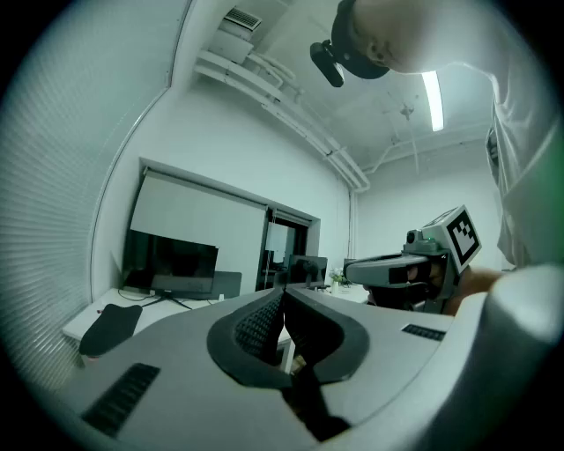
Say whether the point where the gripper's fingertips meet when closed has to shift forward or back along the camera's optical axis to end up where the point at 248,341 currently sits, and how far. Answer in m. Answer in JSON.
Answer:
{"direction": "back", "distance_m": 0.050}

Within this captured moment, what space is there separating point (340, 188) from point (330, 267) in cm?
163.0

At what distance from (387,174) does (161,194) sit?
392.8cm

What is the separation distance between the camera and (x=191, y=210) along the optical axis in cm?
112.6

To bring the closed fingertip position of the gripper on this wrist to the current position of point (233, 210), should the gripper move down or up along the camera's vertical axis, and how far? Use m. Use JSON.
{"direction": "up", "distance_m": 0.214}

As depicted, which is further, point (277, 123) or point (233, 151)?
point (277, 123)

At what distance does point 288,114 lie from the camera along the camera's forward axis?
55.53 inches

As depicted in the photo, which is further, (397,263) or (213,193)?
(213,193)

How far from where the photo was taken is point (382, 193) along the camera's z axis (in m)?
2.525

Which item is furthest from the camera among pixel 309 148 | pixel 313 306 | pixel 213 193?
pixel 309 148

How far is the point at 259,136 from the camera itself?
59.24 inches

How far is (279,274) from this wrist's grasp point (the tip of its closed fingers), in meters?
1.375

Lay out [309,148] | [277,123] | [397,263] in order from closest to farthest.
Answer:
[397,263] < [277,123] < [309,148]

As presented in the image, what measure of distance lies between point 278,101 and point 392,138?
243.9 cm

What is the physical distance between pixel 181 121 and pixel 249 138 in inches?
30.59

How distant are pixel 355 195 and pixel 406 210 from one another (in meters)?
1.177

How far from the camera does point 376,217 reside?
8.418ft

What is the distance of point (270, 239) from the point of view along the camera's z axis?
1.842 meters

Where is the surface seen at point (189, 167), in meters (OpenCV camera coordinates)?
(-0.834, -0.515, 1.004)

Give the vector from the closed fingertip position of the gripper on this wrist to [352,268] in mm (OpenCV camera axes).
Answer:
(75, -2, 33)

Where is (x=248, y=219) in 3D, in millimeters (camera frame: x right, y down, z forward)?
(-386, -59, 1495)

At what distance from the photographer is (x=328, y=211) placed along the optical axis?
224.6 centimetres

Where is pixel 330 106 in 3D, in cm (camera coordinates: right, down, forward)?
(78.8, -198.1, 170.9)

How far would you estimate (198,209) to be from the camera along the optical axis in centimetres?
116.7

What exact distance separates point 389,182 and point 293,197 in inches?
95.04

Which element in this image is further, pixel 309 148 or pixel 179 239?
pixel 309 148

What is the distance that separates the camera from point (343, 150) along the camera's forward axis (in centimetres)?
184.7
